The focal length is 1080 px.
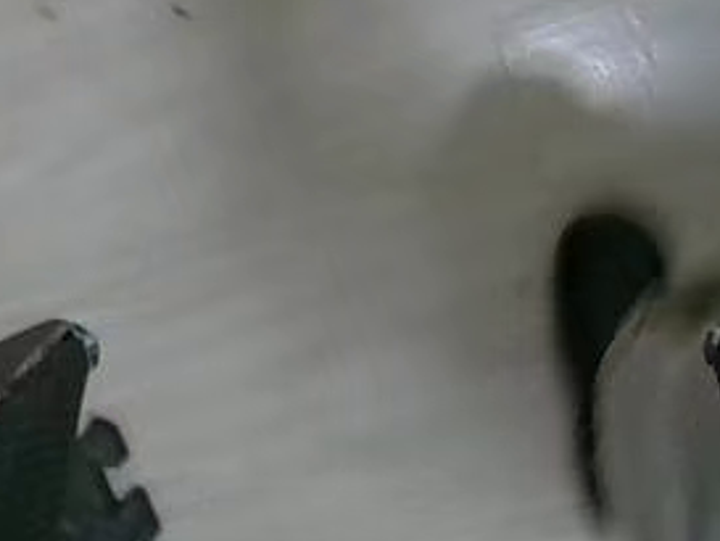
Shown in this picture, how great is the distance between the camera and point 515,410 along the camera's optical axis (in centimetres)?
61.4

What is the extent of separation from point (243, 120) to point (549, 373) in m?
0.221

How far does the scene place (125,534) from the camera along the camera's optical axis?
2.216 feet

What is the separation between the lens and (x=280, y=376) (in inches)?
24.73

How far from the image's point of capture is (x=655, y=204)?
0.579 metres

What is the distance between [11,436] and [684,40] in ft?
1.762

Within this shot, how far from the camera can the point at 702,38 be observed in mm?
568

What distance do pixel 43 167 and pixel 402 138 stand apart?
211mm

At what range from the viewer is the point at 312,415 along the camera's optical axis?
633 mm

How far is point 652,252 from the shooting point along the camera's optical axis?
59.6 centimetres

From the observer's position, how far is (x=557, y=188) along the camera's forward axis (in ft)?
1.916

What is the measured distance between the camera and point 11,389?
0.091 metres

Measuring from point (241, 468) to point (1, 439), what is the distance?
0.573 m

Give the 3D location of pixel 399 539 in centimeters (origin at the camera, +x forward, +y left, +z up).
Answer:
(64.9, -2.2, -15.6)

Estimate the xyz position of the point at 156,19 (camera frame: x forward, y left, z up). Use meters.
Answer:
(0.601, 0.117, 0.143)

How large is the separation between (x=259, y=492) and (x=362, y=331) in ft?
0.395

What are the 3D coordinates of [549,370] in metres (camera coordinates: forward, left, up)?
(0.604, -0.104, -0.054)
